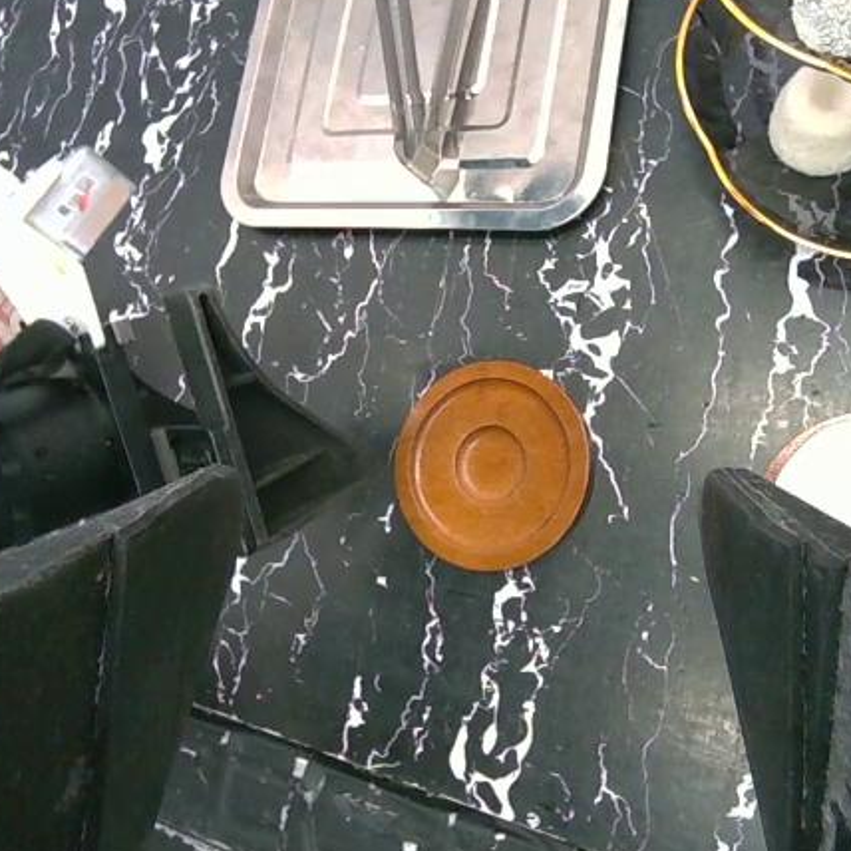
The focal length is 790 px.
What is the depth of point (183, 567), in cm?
12.0
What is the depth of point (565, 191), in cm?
42.6
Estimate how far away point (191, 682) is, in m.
0.123
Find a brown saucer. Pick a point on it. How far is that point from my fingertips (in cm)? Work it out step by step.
Where the fingertips would meet: pixel (469, 481), depth ~ 14.9 cm
Brown saucer: pixel (496, 440), depth ~ 41.5 cm
Ahead = object depth - fingertip depth = 41.5 - 14.9 = 26.6 cm
Right of the fingertips ~ -0.1 cm
Down from the fingertips ~ 0.8 cm
Distance = sqrt(ahead**2 + right**2 + down**2) = sqrt(26.6**2 + (-0.1)**2 + 0.8**2) = 26.6 cm
